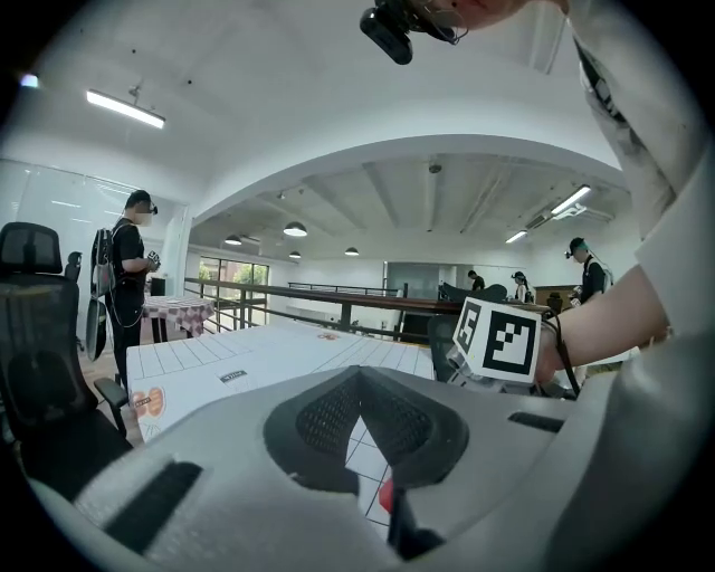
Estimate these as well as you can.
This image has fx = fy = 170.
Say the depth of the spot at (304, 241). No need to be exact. 737 cm
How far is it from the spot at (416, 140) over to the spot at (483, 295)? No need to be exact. 118 cm
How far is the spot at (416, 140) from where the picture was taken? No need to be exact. 100 cm
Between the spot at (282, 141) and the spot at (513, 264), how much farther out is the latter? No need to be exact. 330 cm
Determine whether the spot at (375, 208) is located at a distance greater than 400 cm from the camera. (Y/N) Y
